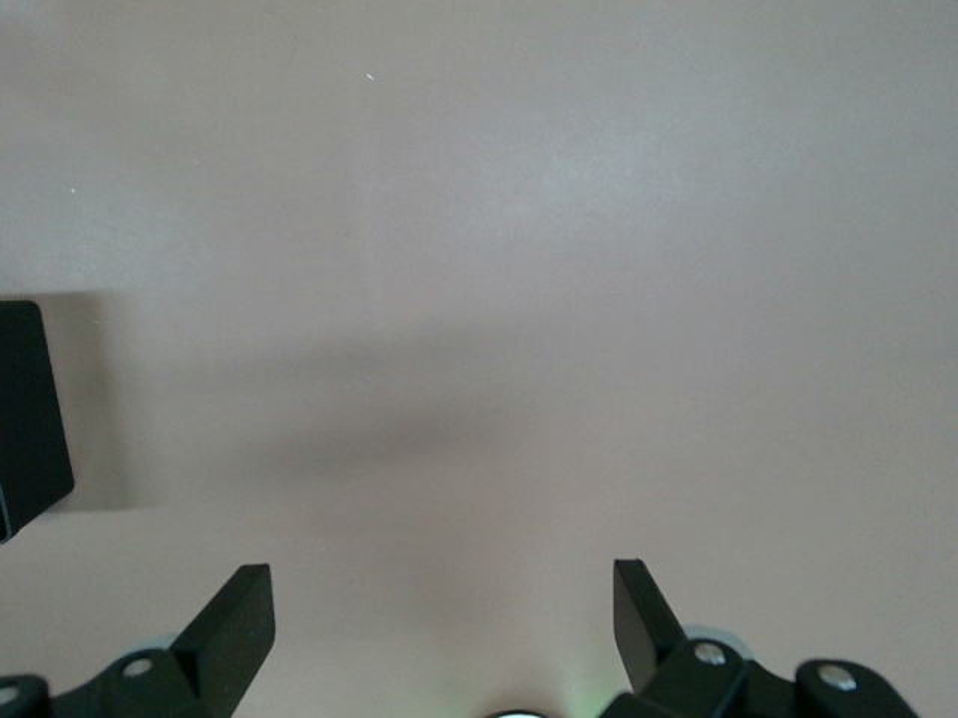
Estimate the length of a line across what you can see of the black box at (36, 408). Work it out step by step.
Physical span ≈ 22.1 cm
Opposite edges: (36, 305), (36, 515)
Span in the image = 515 − 305 = 210 px
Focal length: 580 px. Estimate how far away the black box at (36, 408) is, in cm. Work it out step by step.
Depth = focal length × physical span / span in the image = 580 × 22.1 / 210 = 61.0 cm
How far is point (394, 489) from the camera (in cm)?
65.6
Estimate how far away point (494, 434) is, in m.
0.64
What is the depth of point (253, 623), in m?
0.14
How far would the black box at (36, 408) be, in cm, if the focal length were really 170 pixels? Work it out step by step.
Depth = focal length × physical span / span in the image = 170 × 22.1 / 210 = 17.9 cm
